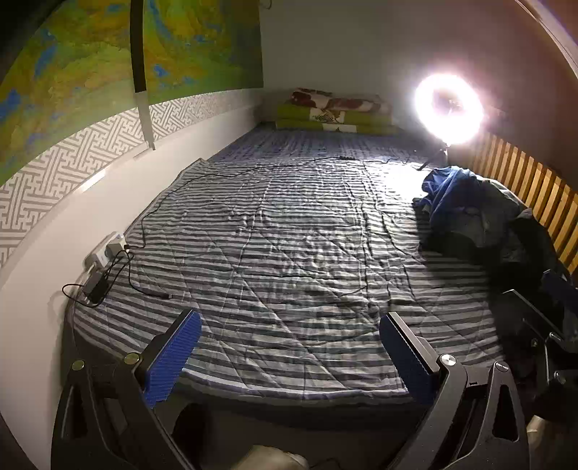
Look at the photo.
range to the point at (245, 364): 11.4 in.
estimated depth of the point at (330, 275): 16.4 in.
the striped bed cover at pixel (289, 246) distance from the point at (218, 240): 6.7 in.
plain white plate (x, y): No plain white plate in this image.
blue garment visible: True.
